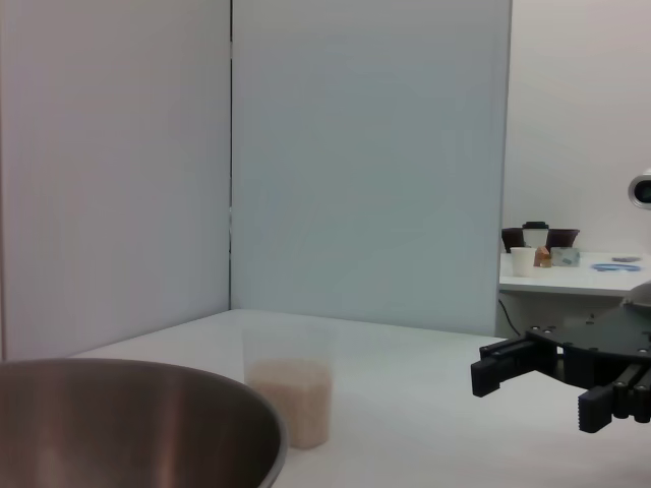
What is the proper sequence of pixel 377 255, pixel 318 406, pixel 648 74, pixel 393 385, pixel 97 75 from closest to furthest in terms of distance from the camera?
pixel 318 406 → pixel 393 385 → pixel 97 75 → pixel 377 255 → pixel 648 74

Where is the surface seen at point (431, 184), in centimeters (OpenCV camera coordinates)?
(14.6, -8.1, 80.2)

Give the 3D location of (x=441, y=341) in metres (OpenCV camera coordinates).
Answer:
(0.150, 0.115, 0.755)

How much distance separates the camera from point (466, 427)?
0.478 m

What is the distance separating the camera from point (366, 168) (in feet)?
2.748

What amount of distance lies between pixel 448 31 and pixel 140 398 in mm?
605

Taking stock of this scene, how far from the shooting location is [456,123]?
78.5 centimetres

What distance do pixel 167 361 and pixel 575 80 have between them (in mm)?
1630

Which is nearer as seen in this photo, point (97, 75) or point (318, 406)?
point (318, 406)

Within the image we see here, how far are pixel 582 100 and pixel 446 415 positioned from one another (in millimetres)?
1609

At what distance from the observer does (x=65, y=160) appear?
2.098 feet

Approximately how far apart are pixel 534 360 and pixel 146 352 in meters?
0.445

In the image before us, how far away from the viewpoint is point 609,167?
72.33 inches

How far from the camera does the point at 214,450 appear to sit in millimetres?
348

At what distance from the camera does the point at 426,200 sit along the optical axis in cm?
80.6

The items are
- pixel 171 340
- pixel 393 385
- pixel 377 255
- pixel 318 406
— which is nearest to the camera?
pixel 318 406

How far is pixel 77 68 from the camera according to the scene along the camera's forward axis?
0.647 metres

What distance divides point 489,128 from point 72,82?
1.578 feet

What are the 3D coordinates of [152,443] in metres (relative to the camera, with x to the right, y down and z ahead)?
(-0.097, 0.116, 0.365)

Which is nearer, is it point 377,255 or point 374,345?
point 374,345

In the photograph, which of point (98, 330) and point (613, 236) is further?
point (613, 236)

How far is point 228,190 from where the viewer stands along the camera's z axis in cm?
91.9

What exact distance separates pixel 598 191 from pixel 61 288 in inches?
64.85
